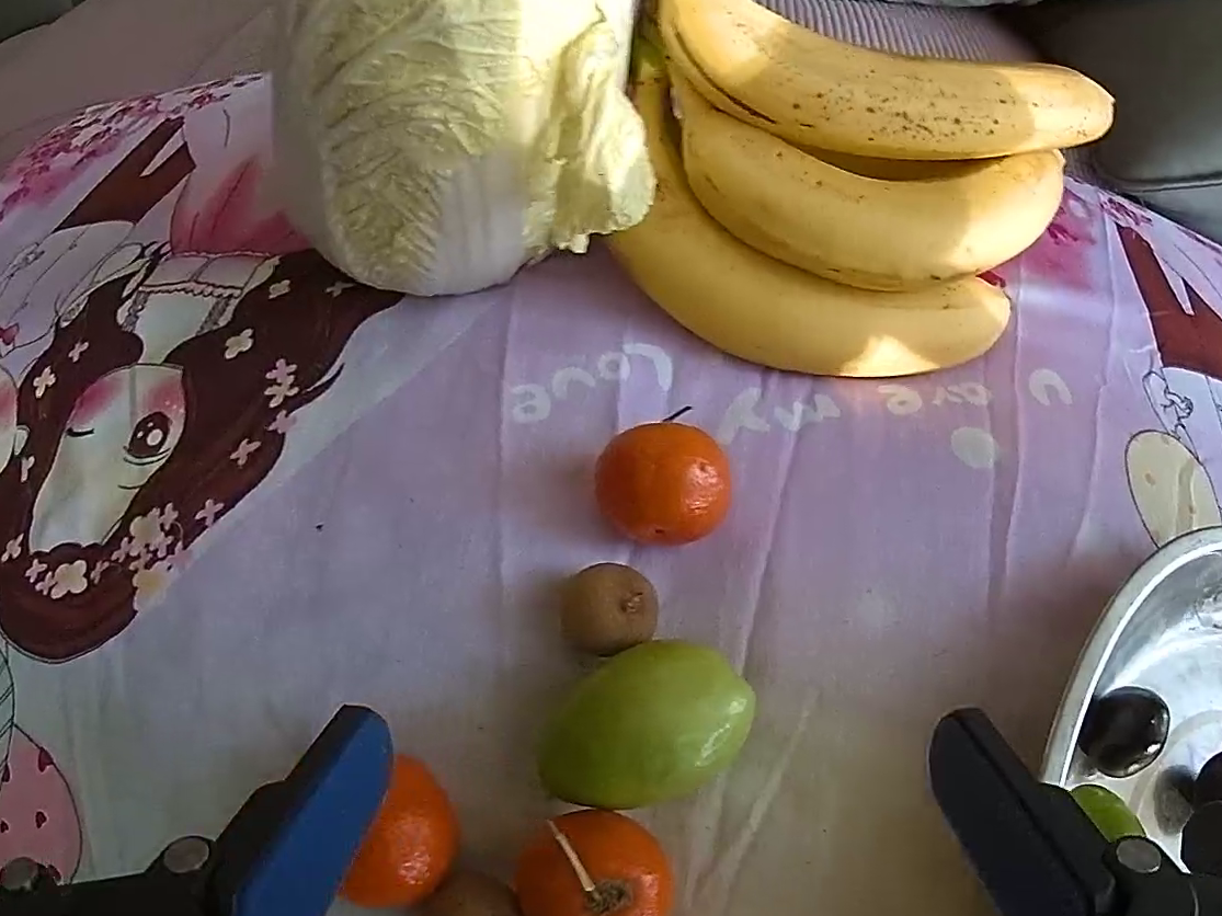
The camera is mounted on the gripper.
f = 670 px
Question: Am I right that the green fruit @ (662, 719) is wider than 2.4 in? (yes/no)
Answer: No.

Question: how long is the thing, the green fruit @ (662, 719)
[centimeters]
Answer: Estimated 5 cm.

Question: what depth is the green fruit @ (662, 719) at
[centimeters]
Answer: Its depth is about 15 cm.

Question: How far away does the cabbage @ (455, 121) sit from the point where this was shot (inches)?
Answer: Approximately 6 in.

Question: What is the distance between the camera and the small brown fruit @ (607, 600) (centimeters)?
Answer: Its depth is about 17 cm.

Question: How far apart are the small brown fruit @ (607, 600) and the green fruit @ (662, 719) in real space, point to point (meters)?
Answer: About 0.03 m, straight-line.

